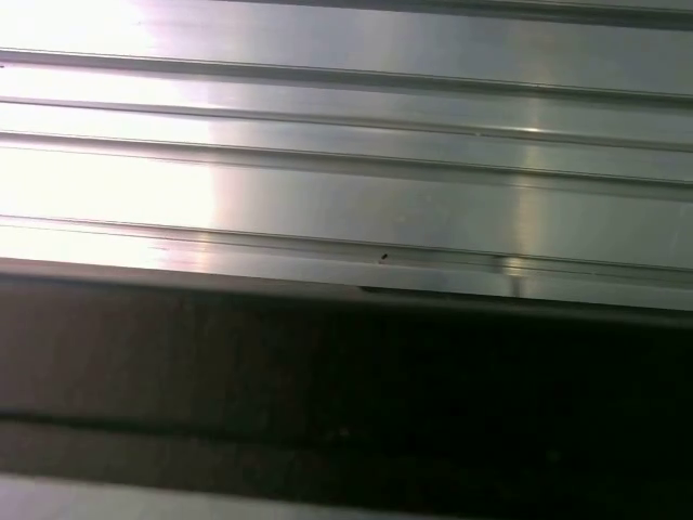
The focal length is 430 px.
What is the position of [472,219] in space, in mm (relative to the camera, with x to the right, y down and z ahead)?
(61, -22, 206)

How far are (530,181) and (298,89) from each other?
0.12 m

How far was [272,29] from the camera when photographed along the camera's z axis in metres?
0.20

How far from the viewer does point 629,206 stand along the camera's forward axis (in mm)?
201

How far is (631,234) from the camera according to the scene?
0.20 meters

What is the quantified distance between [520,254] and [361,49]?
0.12m

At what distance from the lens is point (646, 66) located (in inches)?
7.51

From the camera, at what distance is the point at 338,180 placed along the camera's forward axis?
20.5 centimetres

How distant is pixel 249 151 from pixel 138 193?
59mm

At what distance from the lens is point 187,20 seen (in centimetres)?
19.7

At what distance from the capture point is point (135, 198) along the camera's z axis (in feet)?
0.68

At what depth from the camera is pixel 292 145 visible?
0.20 meters

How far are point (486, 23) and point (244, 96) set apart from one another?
117 millimetres

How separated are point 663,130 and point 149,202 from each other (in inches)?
9.48

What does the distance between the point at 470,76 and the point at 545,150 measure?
0.05 m

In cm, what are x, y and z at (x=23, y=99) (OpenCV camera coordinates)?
(-15.2, -7.9, 20.1)

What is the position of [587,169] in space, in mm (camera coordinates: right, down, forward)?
(112, -44, 196)

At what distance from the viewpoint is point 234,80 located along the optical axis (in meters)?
0.20
